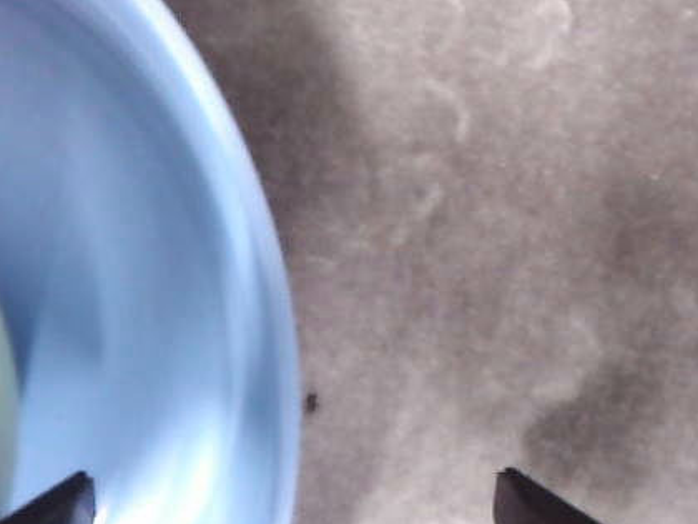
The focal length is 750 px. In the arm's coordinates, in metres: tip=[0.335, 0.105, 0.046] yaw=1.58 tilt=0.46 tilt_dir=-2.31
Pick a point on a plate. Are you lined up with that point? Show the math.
Plate: at (10, 52)
Where the gripper would land: (298, 495)
Offset right in the picture ~ -0.067 m
Offset up in the picture ~ 0.080 m
Picture right, in the arm's axes = (cos(yaw), sin(yaw)) = (cos(1.58), sin(1.58)) = (-0.009, 1.000)
Picture up, in the arm's axes = (-sin(yaw), cos(yaw)) = (-1.000, -0.009)
Move = offset right * picture right + offset up * picture up = -0.067 * (-0.009, 1.000) + 0.080 * (-1.000, -0.009) = (-0.079, -0.068) m
Target = tip + move = (0.335, 0.105) + (-0.079, -0.068) = (0.256, 0.037) m
Length of the move = sqrt((-0.079)**2 + (-0.068)**2) = 0.104 m
Lined up (within 0.02 m)? 0.104 >= 0.02, so no
